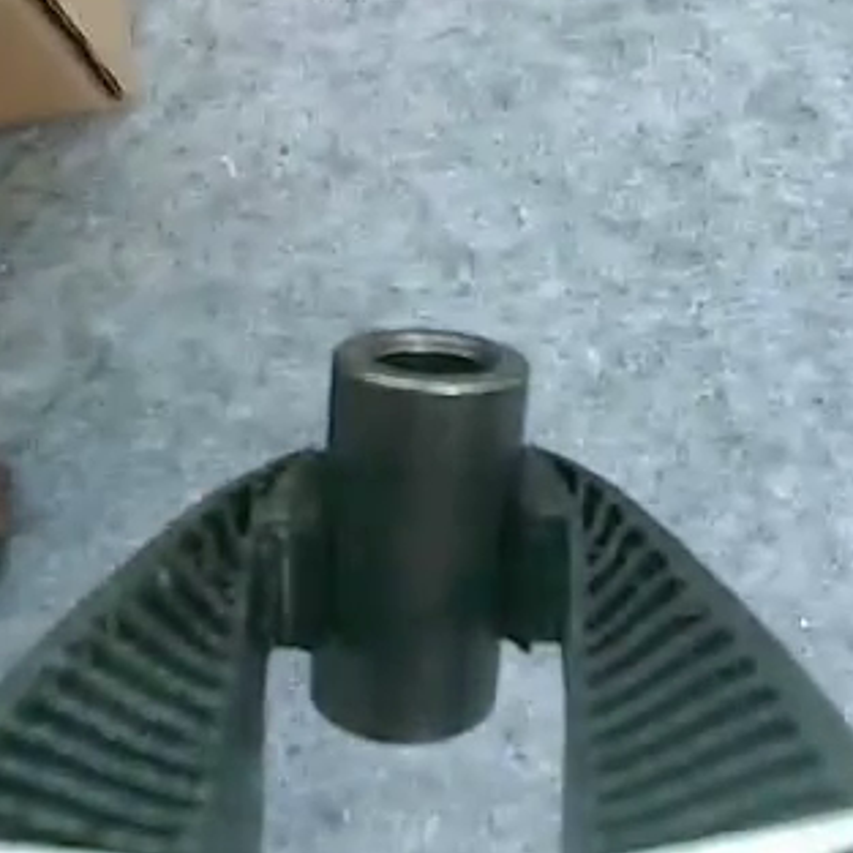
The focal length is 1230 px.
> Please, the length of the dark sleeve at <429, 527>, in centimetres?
About 4 cm
